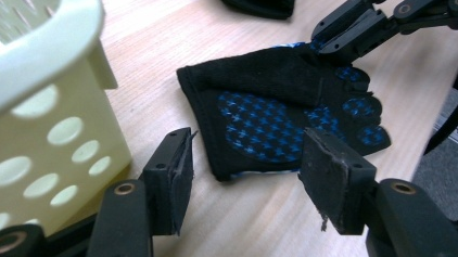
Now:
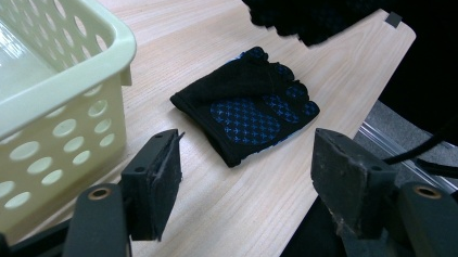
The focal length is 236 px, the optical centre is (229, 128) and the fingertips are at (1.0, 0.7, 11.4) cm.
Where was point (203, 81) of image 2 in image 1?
[225, 61]
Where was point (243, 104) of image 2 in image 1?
[270, 104]
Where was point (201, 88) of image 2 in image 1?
[217, 68]
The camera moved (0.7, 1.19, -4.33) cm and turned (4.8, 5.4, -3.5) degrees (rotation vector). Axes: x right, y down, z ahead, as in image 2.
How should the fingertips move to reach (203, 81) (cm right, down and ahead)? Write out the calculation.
Same point in image 1: (225, 61)
Lens distortion: small
Without the rotation = (225, 61) rotated by (-4.8, -5.4, 3.5) degrees = (206, 81)
Disparity in x = 206 - 203 = 3 px, too small to triangulate
Depth by eye ≈ 17.9 cm
Right of the camera = (x - centre x) × depth / focal length = (203 - 229) × 17.9 / 236 = -2.0 cm
Down from the camera = (y - centre y) × depth / focal length = (81 - 128) × 17.9 / 236 = -3.6 cm
Offset = (right, down, depth) - fingertips = (-2.0, -3.6, 17.9) - (1.0, 0.7, 11.4) = (-3.0, -4.3, 6.5) cm
Between the fingers? no
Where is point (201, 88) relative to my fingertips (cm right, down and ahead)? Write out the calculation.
Same point in image 1: (217, 68)
Lens distortion: small
Without the rotation = (217, 68) rotated by (-4.8, -5.4, 3.5) degrees = (198, 87)
Disparity in x = 198 - 201 = -3 px, too small to triangulate
Depth by eye ≈ 17.4 cm
Right of the camera = (x - centre x) × depth / focal length = (201 - 229) × 17.4 / 236 = -2.1 cm
Down from the camera = (y - centre y) × depth / focal length = (88 - 128) × 17.4 / 236 = -2.9 cm
Offset = (right, down, depth) - fingertips = (-2.1, -2.9, 17.4) - (1.0, 0.7, 11.4) = (-3.1, -3.6, 6.0) cm
Between the fingers? no
